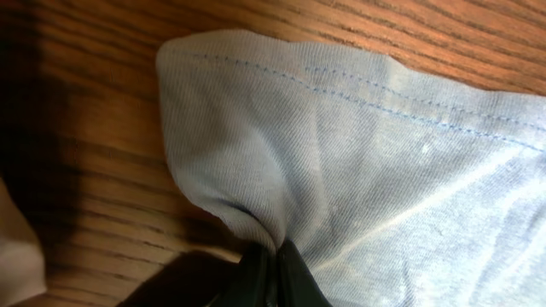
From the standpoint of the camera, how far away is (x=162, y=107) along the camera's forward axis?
0.082 metres

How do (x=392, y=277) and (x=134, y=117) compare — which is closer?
(x=134, y=117)

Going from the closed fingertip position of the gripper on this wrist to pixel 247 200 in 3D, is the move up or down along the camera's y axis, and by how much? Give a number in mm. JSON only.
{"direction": "up", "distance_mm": 19}

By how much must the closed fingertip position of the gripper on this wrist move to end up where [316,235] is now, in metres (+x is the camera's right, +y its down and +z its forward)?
(0.016, -0.006, 0.000)

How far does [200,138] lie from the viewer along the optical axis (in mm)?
84

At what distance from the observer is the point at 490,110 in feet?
0.300

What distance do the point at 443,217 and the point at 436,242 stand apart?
0.42 inches

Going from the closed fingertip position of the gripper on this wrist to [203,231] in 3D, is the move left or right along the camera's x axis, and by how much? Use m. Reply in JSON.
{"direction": "left", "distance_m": 0.023}

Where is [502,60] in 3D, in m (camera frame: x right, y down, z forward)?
(0.073, -0.030, 0.088)

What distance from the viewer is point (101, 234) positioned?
9.3 centimetres

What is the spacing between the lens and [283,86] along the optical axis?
0.082 m

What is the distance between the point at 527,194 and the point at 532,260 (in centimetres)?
3.0

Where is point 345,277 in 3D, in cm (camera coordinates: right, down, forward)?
(2.7, 4.7, 10.4)

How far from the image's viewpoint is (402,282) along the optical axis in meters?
0.107

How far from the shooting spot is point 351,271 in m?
0.104

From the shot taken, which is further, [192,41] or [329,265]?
[329,265]

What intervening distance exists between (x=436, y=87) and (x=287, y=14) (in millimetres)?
53

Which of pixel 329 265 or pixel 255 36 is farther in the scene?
pixel 329 265

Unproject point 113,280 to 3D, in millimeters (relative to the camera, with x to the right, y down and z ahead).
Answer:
(-57, 45, 97)

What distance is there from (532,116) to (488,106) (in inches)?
0.63

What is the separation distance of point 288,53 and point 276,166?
0.035 m

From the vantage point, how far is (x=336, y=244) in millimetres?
97

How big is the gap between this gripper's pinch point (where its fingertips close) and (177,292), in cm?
3.9

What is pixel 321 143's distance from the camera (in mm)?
89
